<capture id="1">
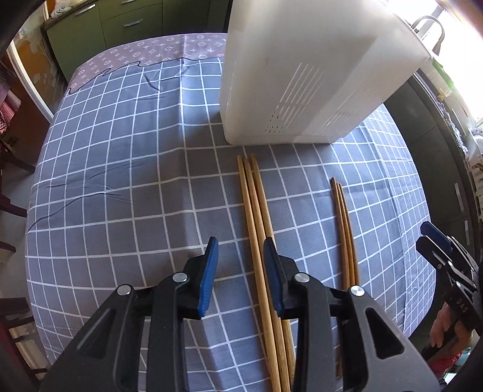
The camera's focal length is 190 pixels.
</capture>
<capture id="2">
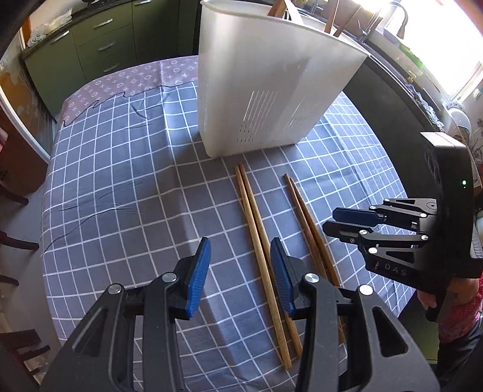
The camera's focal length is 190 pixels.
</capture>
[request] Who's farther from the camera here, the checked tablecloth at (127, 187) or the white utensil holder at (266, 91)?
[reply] The checked tablecloth.
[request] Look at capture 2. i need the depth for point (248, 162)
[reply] 215 millimetres.
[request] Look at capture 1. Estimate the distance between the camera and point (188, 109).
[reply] 169 millimetres.
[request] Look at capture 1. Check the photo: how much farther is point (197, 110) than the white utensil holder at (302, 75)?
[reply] 83 millimetres.
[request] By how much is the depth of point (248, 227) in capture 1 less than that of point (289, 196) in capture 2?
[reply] 65 millimetres.
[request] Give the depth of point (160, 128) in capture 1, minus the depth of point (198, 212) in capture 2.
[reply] -25 millimetres.
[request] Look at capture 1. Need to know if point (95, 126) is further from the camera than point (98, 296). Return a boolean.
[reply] True
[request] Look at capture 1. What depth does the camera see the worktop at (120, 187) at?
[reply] 135 millimetres.
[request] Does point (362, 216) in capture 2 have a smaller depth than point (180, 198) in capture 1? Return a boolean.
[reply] False
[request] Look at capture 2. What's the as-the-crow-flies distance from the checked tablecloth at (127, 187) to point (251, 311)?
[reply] 181 millimetres.
